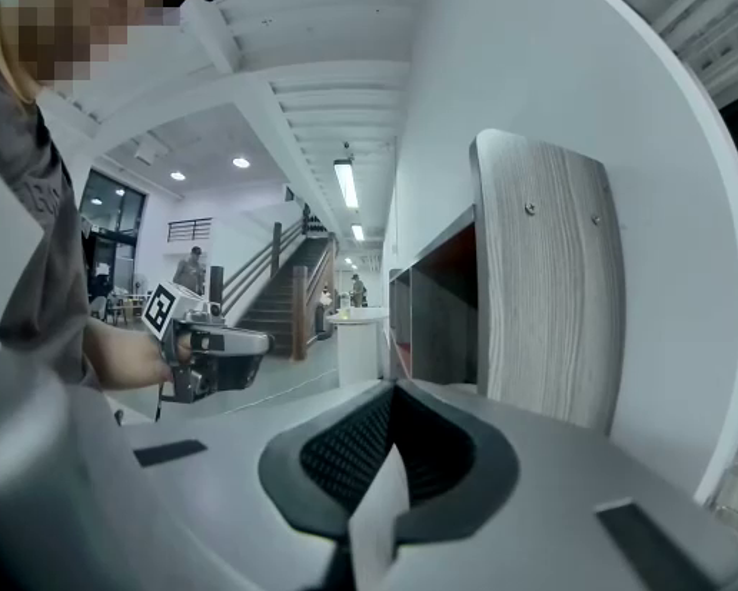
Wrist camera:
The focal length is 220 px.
Q: How far away from the viewer does the spot at pixel (286,206) sit, in feet? A rough figure will do. Leave out the unit.
A: 19
Q: I'd like the distance from the camera to the spot at pixel (395,198). Answer in feet. A rough figure will do. Leave out the unit.
A: 7
Q: Depth of the spot at pixel (374,338) from the viewer, in feet? A rough figure will do. Leave out the unit.
A: 5
Q: The spot at pixel (283,98) is how far from the camera, in feet? A rough figure will do. Leave out the unit.
A: 5
Q: How far is the spot at pixel (374,338) away from the spot at pixel (298,138), in feet? A rough figure will do. Leave out the unit.
A: 7
Q: Which sits closer to the camera, the spot at pixel (298,138) or the spot at pixel (422,378), in this frame?
A: spot at pixel (422,378)
Q: what is distance between the spot at pixel (497,142) and the spot at pixel (395,198)
Answer in feet. A rough figure will do. Leave out the unit.
A: 7
